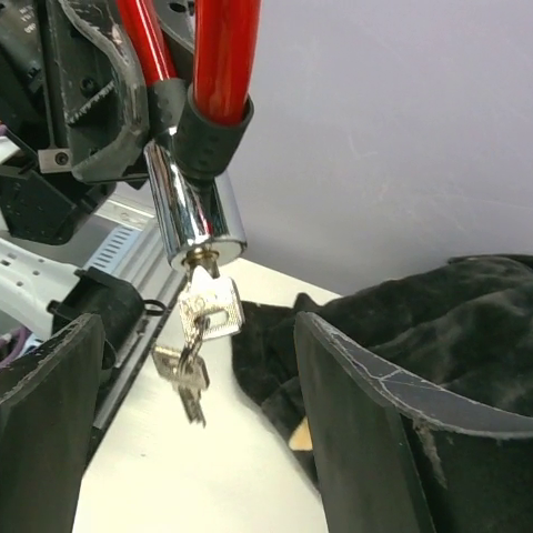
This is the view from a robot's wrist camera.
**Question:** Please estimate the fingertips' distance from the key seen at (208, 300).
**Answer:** 1.6 centimetres

